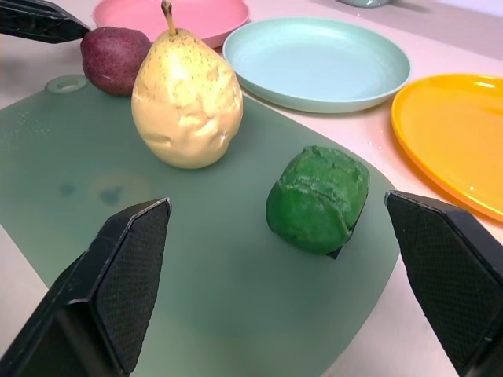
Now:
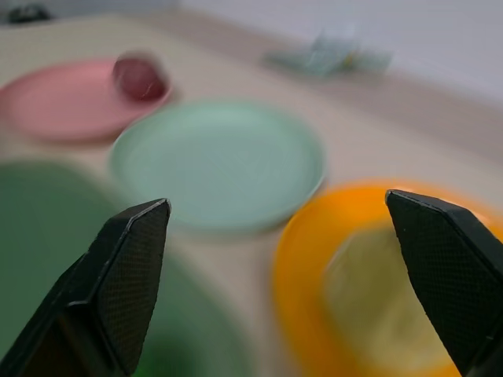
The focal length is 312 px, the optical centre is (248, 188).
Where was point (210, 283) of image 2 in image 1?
[331, 142]
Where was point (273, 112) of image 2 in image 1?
[341, 26]
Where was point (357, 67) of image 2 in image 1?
out of view
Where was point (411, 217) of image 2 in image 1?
on the gripper
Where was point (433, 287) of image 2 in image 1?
on the gripper
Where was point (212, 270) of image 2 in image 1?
[329, 134]
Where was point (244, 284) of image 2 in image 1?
[357, 142]
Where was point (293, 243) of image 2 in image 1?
[393, 112]
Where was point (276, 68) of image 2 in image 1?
out of view
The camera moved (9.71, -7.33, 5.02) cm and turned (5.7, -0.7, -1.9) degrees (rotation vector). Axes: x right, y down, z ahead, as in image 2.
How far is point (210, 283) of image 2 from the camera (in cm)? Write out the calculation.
Same point in image 1: (331, 142)
Lens distortion: small
With the camera's turn undone = (331, 142) rotated by (-5.7, 0.7, 1.9) degrees = (335, 176)
Disparity in x = 335 - 210 = 125 px
Pixels from centre = 335 - 248 = 87 px
Depth = (focal length * move right - pixels from centre * move ahead) / disparity = (312 * 9.71 - 87 * 5.02) / 125 = (3029.52 - 436.74) / 125 = 2592.78 / 125 = 20.7 cm
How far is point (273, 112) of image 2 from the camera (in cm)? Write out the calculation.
Same point in image 1: (341, 26)
Lens distortion: small
With the camera's turn undone = (341, 26) rotated by (-5.7, 0.7, 1.9) degrees = (346, 66)
Disparity in x = 346 - 273 = 73 px
Pixels from centre = 346 - 248 = 98 px
Depth = (focal length * move right - pixels from centre * move ahead) / disparity = (312 * 9.71 - 98 * 5.02) / 73 = (3029.52 - 491.96) / 73 = 2537.56 / 73 = 34.8 cm
